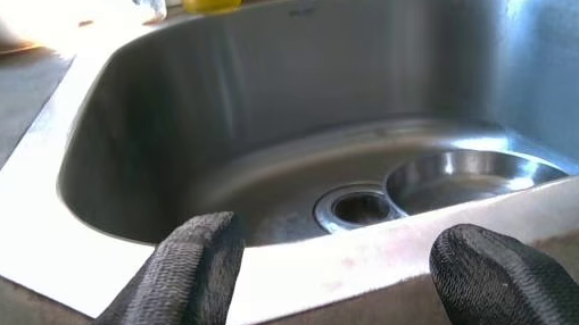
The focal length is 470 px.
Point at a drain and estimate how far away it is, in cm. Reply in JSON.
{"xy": [358, 205], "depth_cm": 53.2}
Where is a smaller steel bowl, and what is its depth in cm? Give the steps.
Position in the image: (443, 178)
Edges: (386, 191), (536, 158)
Apparent size = sqrt((536 - 386)^2 + (191 - 158)^2) = 154 px
Physical size ≈ 16.7 cm
Depth = focal length * physical size / apparent size = 470 * 16.7 / 154 = 51.0 cm
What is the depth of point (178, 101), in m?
0.481
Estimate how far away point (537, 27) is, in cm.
47.9
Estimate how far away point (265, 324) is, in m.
0.111
